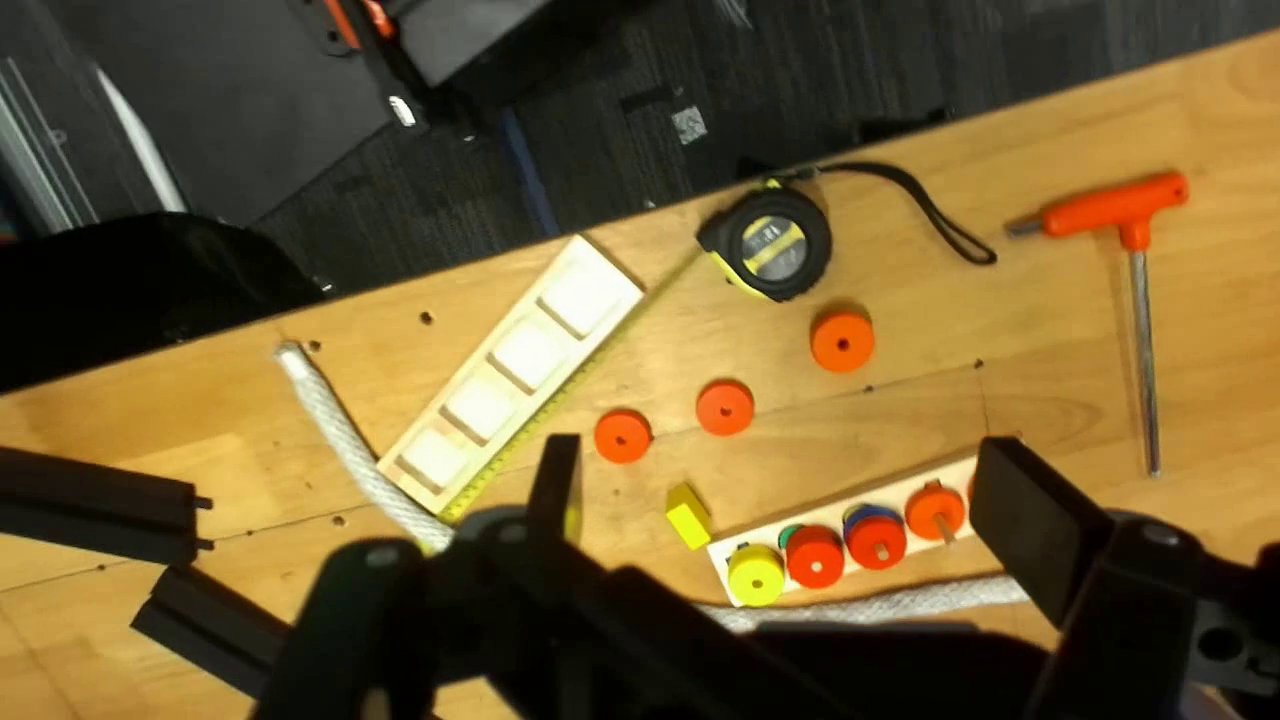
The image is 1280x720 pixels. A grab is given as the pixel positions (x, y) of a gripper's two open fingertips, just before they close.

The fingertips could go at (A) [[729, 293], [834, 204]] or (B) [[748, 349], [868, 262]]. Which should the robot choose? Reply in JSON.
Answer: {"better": "A", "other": "slips"}

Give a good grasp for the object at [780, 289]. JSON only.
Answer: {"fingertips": [[703, 271], [837, 206]]}

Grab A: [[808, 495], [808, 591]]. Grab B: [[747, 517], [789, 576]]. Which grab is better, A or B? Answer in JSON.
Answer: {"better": "A", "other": "off_balance"}

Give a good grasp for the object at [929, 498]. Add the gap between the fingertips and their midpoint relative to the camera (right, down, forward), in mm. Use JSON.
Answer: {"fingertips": [[824, 495], [854, 578]], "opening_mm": 69, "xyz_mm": [133, 118, 498]}

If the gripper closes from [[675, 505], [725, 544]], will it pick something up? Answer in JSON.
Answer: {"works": false, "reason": "finger_hits_object"}

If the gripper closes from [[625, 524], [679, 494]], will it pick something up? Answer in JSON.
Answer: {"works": false, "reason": "finger_hits_object"}

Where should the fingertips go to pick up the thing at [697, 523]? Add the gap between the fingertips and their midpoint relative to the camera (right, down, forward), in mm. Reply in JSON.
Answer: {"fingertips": [[665, 524], [715, 499]], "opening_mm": 40, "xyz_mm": [32, 101, 502]}

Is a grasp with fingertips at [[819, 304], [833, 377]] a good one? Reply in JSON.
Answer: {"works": true}

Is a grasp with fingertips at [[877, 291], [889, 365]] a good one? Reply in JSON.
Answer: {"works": false, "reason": "slips"}

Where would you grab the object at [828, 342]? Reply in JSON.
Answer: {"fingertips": [[797, 360], [883, 314]]}

